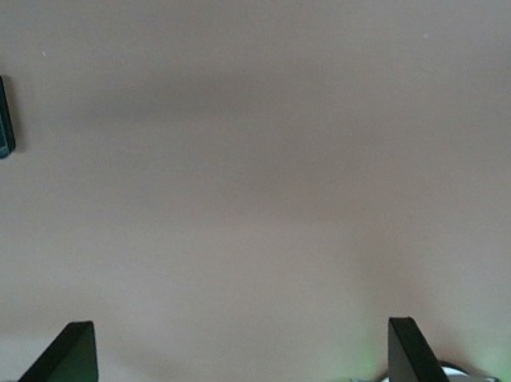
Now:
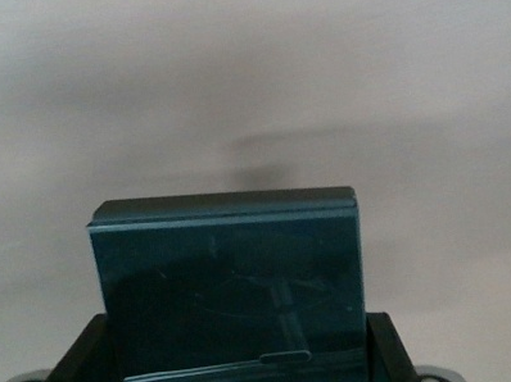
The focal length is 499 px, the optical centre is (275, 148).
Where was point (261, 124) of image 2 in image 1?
[165, 17]
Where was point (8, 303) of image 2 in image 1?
[40, 80]
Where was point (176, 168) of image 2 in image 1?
[126, 29]
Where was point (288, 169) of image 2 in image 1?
[175, 39]
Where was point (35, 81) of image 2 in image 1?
out of view
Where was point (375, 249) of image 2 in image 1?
[210, 82]
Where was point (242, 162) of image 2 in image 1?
[155, 32]
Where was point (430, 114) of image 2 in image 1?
[237, 26]
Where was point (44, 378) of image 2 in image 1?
on the gripper
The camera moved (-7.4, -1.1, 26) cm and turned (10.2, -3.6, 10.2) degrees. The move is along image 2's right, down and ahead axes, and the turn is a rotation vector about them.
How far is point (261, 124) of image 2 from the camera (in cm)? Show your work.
Match in image 1: (165, 17)
Lens distortion: small
Without the rotation = (165, 17) rotated by (-10.2, 3.6, -10.2) degrees = (187, 127)
Parallax in x = 187 − 261 = -74 px
Pixels from centre = 187 − 275 = -88 px
Depth = (focal length × move right − pixels from centre × move ahead) ÷ parallax = (499 × (-7.4) − (-88) × 26) ÷ (-74) = (-3692.6 − (-2288)) ÷ (-74) = -1404.6 ÷ (-74) = 19.0 cm
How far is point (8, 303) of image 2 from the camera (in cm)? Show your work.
Match in image 1: (40, 80)
Lens distortion: small
Without the rotation = (40, 80) rotated by (-10.2, 3.6, -10.2) degrees = (77, 208)
Parallax in y = 208 − 303 = -95 px
Pixels from centre = 208 − 148 = 60 px
Depth = (focal length × move down − pixels from centre × move ahead) ÷ parallax = (499 × (-1.1) − 60 × 26) ÷ (-95) = (-548.9 − 1560) ÷ (-95) = -2108.9 ÷ (-95) = 22.2 cm
